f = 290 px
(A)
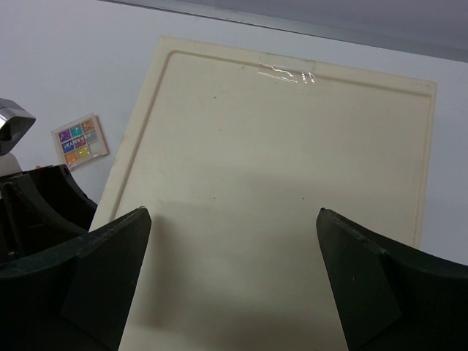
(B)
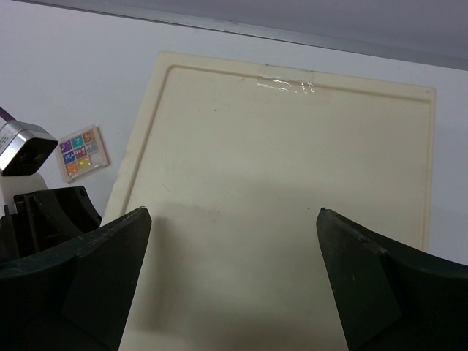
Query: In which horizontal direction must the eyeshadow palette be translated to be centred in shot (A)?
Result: right
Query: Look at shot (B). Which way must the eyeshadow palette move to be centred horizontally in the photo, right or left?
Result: right
